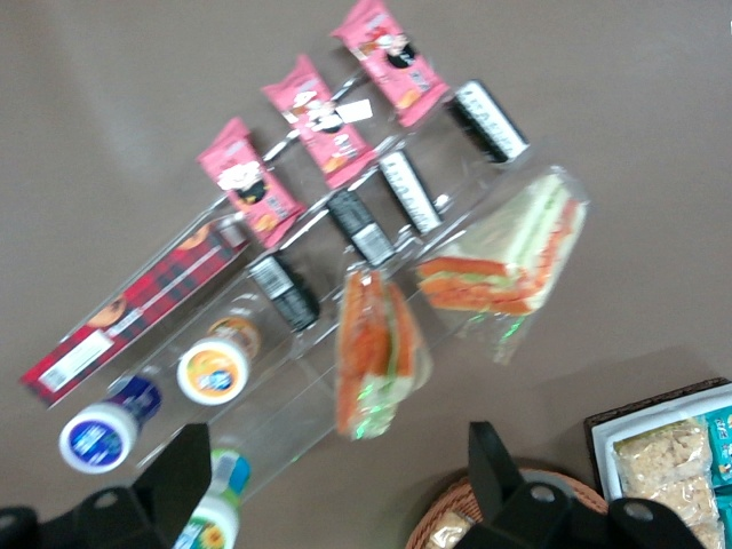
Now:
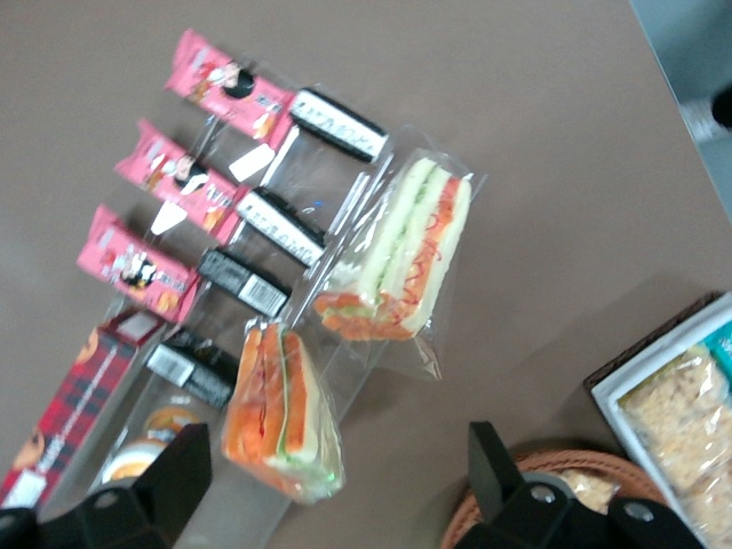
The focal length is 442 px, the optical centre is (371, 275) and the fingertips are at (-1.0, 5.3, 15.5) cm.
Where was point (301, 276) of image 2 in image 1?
[408, 239]
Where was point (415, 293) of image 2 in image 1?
[541, 279]
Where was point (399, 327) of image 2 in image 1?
[519, 303]
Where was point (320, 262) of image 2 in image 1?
[434, 232]
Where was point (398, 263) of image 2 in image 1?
[533, 251]
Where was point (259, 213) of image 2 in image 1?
[398, 172]
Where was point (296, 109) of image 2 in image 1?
[462, 95]
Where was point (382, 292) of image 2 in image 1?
[522, 268]
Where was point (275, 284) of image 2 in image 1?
[387, 237]
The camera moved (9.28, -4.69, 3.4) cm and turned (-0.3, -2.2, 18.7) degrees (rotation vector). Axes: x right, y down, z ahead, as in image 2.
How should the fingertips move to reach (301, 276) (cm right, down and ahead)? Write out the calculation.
Match in image 1: (408, 239)
Lens distortion: small
Corrected for the turn = (408, 239) rotated by (0.3, 2.2, -18.7) degrees = (411, 224)
Disparity in x = 411 − 301 = 110 px
Pixels from centre = 411 − 371 = 40 px
Depth = (focal length × move right − pixels from centre × move ahead) ÷ disparity = (442 × 9.28 − 40 × 3.4) ÷ 110 = (4101.76 − 136) ÷ 110 = 3965.76 ÷ 110 = 36.1 cm
Right of the camera = (x − centre x) × depth ÷ focal length = (301 − 371) × 36.1 ÷ 442 = -5.7 cm
Down from the camera = (y − centre y) × depth ÷ focal length = (276 − 275) × 36.1 ÷ 442 = 0.1 cm
From the fingertips = (right, down, depth) − fingertips = (-5.7, 0.1, 36.1) − (-1.0, 5.3, 15.5) = (-4.7, -5.2, 20.6) cm
Between the fingers? no
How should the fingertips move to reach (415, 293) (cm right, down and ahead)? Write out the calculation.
Match in image 1: (541, 279)
Lens distortion: small
Corrected for the turn = (541, 279) rotated by (0.3, 2.2, -18.7) degrees = (552, 218)
Disparity in x = 552 − 415 = 137 px
Pixels from centre = 552 − 371 = 181 px
Depth = (focal length × move right − pixels from centre × move ahead) ÷ disparity = (442 × 9.28 − 181 × 3.4) ÷ 137 = (4101.76 − 615.4) ÷ 137 = 3486.36 ÷ 137 = 25.4 cm
Right of the camera = (x − centre x) × depth ÷ focal length = (415 − 371) × 25.4 ÷ 442 = 2.5 cm
Down from the camera = (y − centre y) × depth ÷ focal length = (293 − 275) × 25.4 ÷ 442 = 1.0 cm
From the fingertips = (right, down, depth) − fingertips = (2.5, 1.0, 25.4) − (-1.0, 5.3, 15.5) = (3.5, -4.3, 9.9) cm
Between the fingers? no
